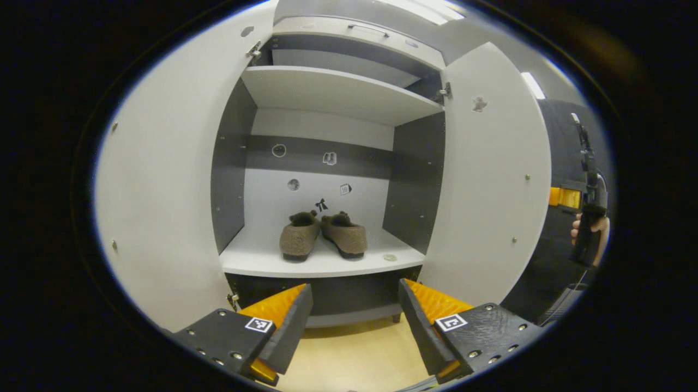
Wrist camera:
measured depth of point x=379, y=245: 50.5 centimetres
deeper object, point x=433, y=284 vs point x=427, y=297: point x=433, y=284
point x=243, y=247 distance from lens: 36.6 centimetres
